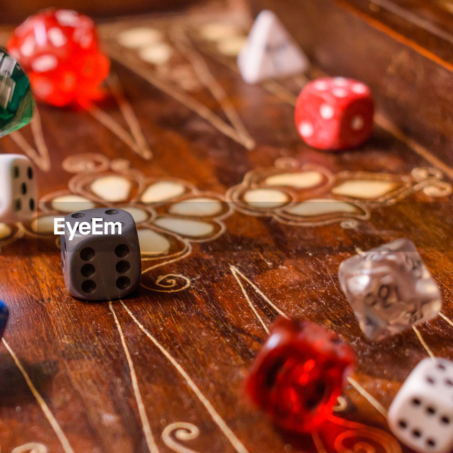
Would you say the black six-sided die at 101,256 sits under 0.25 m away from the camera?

yes

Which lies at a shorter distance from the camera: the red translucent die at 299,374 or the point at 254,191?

Pretty sure it's the red translucent die at 299,374.

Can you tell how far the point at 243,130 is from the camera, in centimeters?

About 26.9 cm.

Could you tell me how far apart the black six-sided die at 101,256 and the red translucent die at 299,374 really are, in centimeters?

Roughly 4.8 cm in a straight line.

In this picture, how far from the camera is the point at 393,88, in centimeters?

The point at 393,88 sits about 26.3 cm away.

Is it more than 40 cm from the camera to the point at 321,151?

no

